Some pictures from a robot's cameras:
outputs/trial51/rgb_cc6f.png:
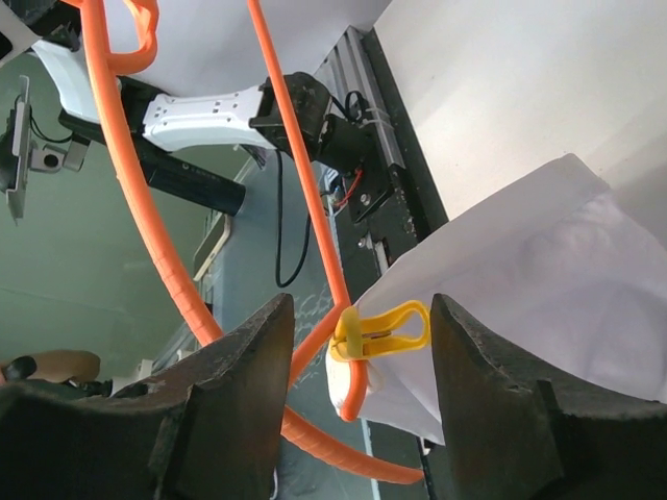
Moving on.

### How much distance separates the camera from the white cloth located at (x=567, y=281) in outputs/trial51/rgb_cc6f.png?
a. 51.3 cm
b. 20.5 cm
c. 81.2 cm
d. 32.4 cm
b

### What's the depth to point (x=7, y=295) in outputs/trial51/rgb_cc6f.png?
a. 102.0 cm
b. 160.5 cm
b

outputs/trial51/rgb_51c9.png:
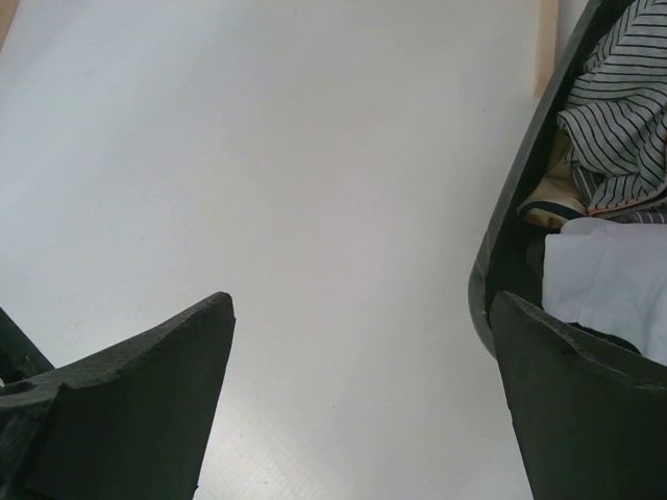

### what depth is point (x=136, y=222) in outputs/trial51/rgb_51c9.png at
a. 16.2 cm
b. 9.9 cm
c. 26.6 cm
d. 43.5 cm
d

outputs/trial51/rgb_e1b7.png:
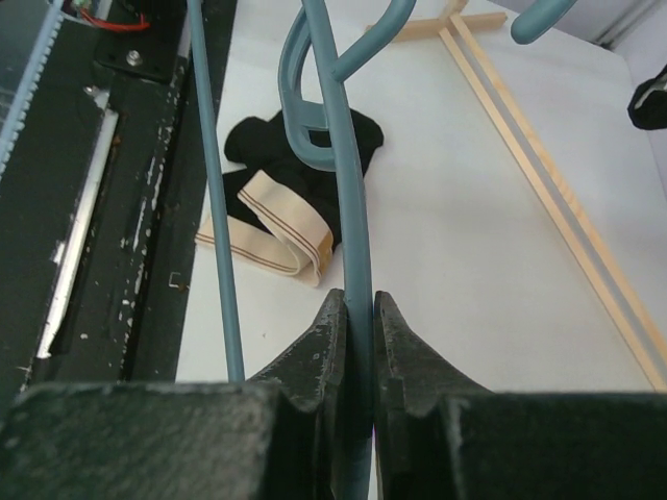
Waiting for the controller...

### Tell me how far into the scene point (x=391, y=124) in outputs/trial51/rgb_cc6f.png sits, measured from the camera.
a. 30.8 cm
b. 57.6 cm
b

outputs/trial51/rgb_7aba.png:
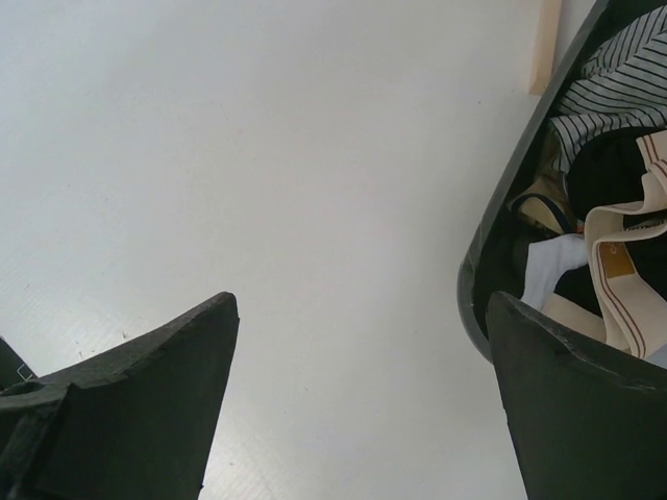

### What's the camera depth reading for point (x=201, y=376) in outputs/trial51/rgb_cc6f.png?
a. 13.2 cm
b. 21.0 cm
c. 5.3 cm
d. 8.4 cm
d

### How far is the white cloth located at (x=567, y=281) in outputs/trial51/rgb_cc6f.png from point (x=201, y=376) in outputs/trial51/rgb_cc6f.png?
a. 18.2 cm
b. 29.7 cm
a

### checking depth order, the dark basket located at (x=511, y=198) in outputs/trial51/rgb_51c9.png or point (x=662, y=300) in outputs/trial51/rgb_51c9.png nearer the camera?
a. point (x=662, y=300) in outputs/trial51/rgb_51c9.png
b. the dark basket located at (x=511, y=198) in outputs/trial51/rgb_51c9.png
a

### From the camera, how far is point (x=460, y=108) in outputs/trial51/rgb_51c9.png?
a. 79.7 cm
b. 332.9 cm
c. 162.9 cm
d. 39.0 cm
d

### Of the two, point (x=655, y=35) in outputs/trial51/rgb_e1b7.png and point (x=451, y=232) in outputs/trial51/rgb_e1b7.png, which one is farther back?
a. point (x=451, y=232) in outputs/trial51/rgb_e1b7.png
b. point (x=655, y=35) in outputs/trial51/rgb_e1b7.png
b

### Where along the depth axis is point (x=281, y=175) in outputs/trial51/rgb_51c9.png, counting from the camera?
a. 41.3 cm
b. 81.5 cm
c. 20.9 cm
a

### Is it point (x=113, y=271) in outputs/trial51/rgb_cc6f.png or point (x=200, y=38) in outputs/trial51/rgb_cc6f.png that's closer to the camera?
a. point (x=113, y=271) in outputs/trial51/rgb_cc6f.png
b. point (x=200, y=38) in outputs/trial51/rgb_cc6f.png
b

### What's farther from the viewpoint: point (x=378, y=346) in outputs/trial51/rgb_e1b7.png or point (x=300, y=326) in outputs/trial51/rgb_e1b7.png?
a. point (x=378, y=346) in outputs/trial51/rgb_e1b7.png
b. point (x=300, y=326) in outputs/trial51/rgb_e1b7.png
b

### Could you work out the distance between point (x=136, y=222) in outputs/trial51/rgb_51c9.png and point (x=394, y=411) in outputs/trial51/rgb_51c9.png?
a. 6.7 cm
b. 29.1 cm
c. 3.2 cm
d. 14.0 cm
b

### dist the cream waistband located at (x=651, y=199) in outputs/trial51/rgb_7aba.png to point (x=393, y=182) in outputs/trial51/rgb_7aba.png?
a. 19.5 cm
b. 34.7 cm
a

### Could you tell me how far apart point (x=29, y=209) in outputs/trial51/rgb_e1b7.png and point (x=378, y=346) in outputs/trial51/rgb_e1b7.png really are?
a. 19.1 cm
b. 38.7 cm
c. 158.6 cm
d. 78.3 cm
b

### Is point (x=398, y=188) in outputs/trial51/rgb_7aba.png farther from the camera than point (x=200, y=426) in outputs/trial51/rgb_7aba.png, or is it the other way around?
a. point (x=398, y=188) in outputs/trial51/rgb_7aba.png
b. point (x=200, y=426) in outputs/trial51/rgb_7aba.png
a

